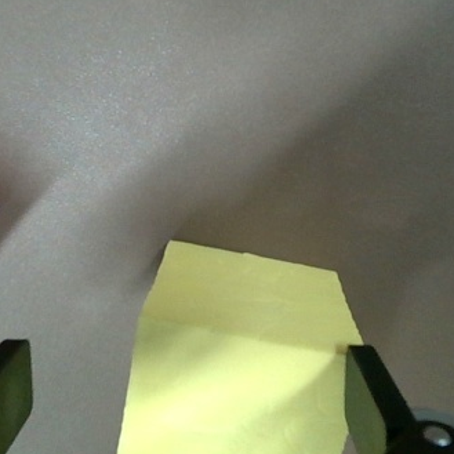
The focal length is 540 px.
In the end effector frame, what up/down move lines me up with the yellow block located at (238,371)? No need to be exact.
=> 1 cm up
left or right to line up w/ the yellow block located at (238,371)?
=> right
